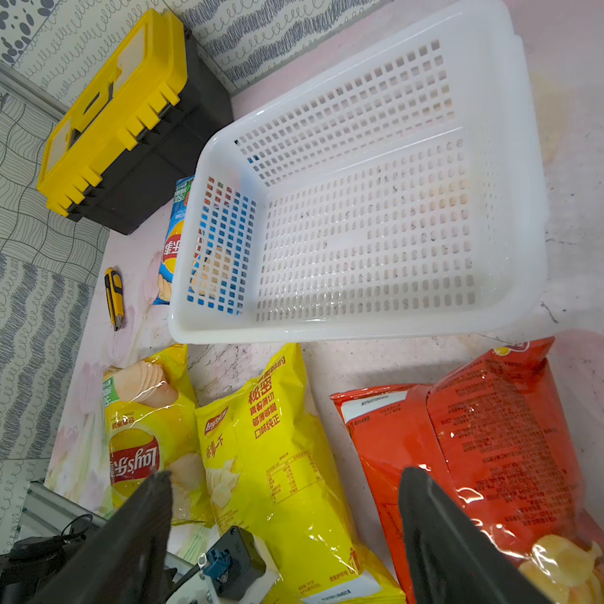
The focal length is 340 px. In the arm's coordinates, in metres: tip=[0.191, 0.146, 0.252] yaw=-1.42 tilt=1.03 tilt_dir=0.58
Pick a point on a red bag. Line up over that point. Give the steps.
Red bag: pixel (500, 435)
Going straight down, the gripper lands at: (451, 472)
Offset right in the picture ≈ 0.045 m
Offset up in the picture ≈ 0.021 m
Picture right, in the arm's axes = (cos(yaw), sin(yaw)) = (cos(-1.42), sin(-1.42)) = (0.150, -0.989)
Picture up, in the arm's axes = (-sin(yaw), cos(yaw)) = (0.989, 0.150)
Move = offset right * picture right + offset up * picture up = 0.045 * (0.150, -0.989) + 0.021 * (0.989, 0.150) = (0.028, -0.041) m
Goal = tip + move = (0.191, 0.146) + (0.028, -0.041) = (0.219, 0.105) m
Length of the move = sqrt(0.028^2 + (-0.041)^2) = 0.050 m
Lined up to begin with (within 0.02 m)? 0.050 >= 0.02, so no
